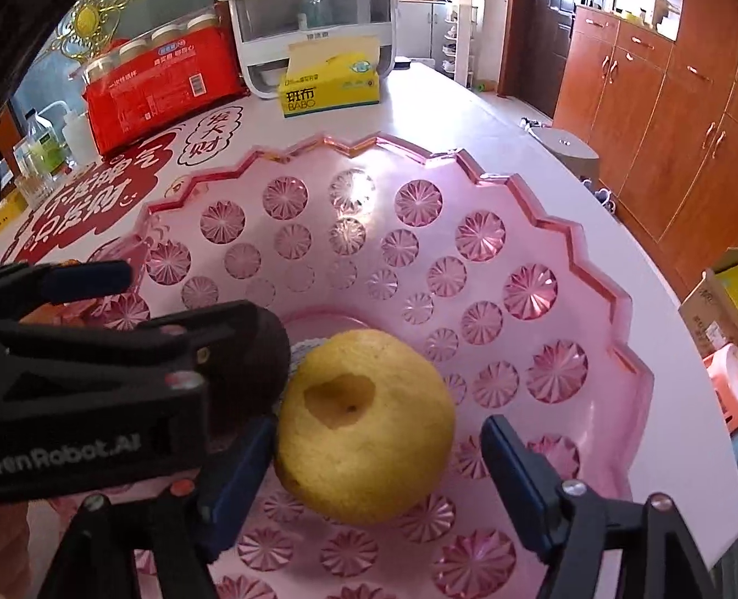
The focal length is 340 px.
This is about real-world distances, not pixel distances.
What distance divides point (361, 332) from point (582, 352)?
0.302 ft

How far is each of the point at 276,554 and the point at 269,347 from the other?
3.36 inches

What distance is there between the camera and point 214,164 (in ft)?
1.12

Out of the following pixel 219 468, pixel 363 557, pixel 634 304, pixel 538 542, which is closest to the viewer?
pixel 538 542

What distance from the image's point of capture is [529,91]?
236.7cm

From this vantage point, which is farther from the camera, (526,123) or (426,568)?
(526,123)

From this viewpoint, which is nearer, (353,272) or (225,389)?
(225,389)

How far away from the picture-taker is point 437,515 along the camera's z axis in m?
0.11

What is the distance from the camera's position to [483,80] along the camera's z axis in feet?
8.47

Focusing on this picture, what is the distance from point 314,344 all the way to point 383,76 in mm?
507

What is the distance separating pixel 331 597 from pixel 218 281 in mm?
176

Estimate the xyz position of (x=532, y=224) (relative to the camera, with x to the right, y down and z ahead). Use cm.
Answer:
(8.3, -4.0, 15.4)

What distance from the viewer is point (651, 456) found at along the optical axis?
0.13 m

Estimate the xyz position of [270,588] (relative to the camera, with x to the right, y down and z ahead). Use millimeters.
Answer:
(-36, 101, 82)

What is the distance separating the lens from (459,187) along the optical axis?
18.1 centimetres

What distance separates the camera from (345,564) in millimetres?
95

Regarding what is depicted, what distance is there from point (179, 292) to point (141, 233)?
46 millimetres

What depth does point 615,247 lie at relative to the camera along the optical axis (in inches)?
9.17

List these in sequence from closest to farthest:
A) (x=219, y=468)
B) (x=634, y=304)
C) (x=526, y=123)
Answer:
(x=219, y=468)
(x=634, y=304)
(x=526, y=123)

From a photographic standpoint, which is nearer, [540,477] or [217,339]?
[540,477]

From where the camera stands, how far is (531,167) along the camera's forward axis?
0.30 meters

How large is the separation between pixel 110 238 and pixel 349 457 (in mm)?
351

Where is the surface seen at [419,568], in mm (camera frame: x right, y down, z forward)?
(17, 92, 88)
